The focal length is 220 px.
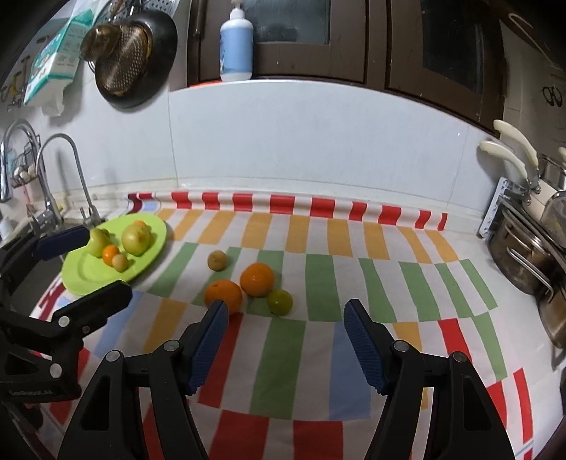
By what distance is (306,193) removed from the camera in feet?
1.292

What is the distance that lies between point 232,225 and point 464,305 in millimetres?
400

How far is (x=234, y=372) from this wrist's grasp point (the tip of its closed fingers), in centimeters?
10.8

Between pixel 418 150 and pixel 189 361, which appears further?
pixel 418 150

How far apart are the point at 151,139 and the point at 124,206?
0.193 meters

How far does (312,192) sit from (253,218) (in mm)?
119

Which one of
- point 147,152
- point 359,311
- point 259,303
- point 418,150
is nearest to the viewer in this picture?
point 359,311

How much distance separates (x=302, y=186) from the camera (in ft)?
1.293

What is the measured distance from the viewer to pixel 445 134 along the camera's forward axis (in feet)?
0.964

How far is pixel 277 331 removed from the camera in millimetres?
215

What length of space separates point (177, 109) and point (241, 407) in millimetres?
459

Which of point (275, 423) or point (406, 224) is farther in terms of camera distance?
point (406, 224)

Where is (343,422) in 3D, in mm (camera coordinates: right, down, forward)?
(49, 154, 136)

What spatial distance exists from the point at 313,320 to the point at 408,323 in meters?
0.117

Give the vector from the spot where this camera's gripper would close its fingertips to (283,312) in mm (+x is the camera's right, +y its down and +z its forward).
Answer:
(-4, 36, 93)

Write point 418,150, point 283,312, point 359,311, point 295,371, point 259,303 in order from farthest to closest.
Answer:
point 418,150 → point 259,303 → point 283,312 → point 295,371 → point 359,311

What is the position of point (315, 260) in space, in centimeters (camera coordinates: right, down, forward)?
(4.1, 2.4, 30.8)

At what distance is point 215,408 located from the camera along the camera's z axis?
143 mm

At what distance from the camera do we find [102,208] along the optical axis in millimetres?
433

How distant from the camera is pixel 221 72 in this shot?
28.7 cm

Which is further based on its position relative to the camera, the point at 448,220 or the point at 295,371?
the point at 448,220

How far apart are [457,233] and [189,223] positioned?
56.9 centimetres

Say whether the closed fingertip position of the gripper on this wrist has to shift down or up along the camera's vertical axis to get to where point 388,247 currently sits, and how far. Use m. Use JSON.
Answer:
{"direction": "up", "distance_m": 0.030}

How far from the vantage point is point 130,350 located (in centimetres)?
17.1

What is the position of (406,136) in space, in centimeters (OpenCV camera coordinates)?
(21.6, -19.3, 31.4)

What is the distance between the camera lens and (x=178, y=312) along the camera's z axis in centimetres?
22.3

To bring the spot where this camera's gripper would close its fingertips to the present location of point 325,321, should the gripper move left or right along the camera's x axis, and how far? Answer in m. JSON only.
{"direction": "right", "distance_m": 0.042}
